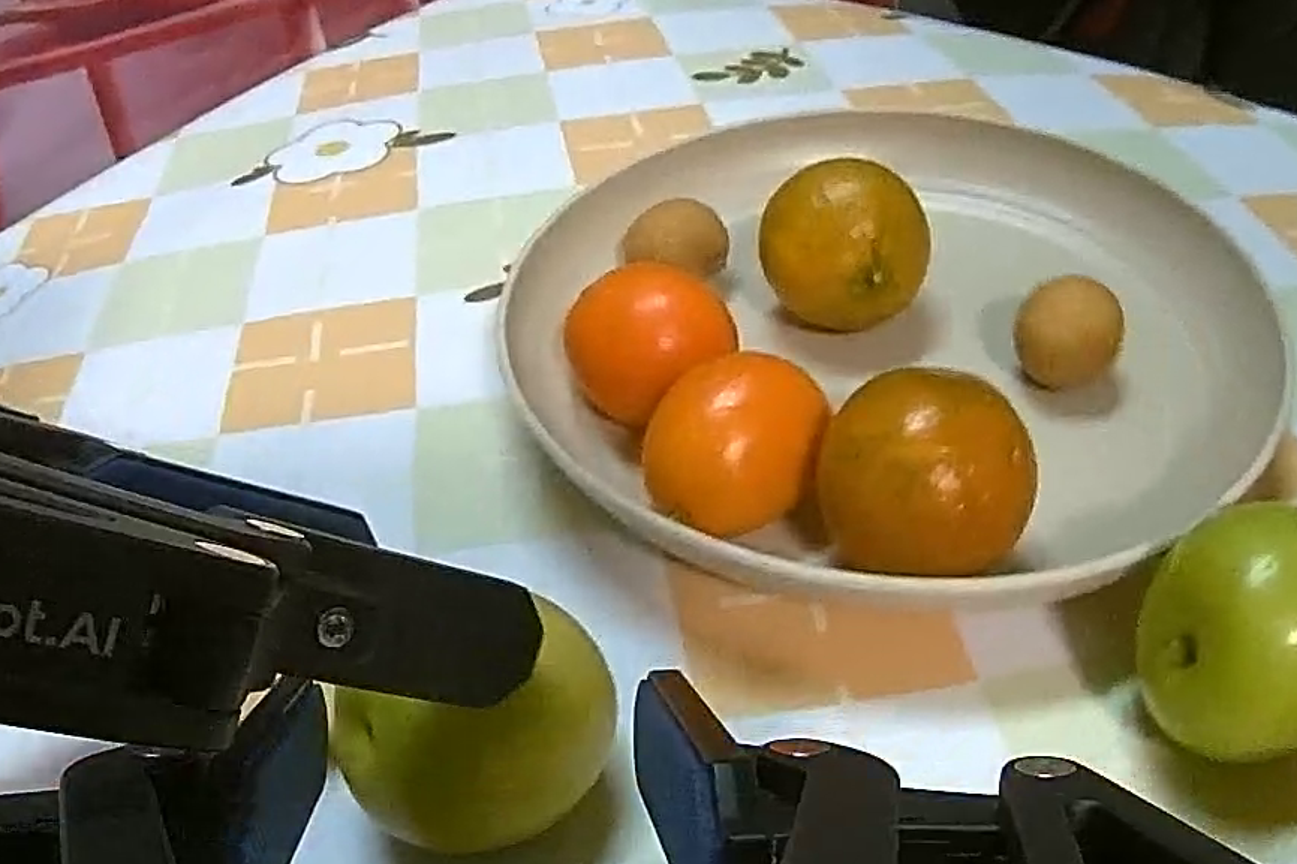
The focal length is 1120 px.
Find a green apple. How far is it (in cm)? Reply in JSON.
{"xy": [481, 753], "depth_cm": 16.7}
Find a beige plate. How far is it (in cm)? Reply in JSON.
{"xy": [1177, 289], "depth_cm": 25.5}
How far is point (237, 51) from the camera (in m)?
0.92
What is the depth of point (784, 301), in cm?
27.3
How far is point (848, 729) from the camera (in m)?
0.20
